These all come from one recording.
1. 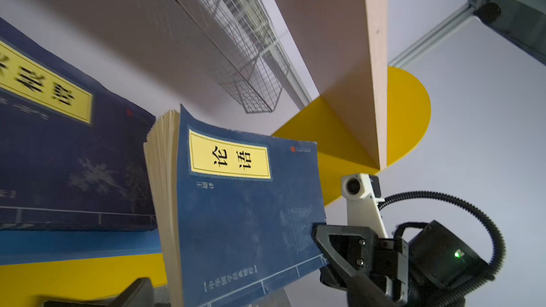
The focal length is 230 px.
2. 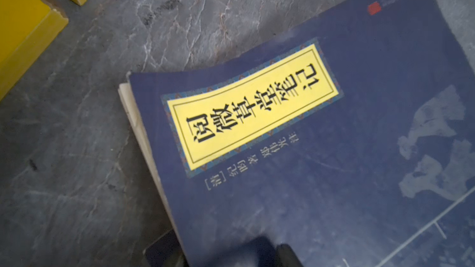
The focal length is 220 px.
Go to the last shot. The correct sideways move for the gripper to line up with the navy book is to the right.
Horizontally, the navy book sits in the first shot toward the left.
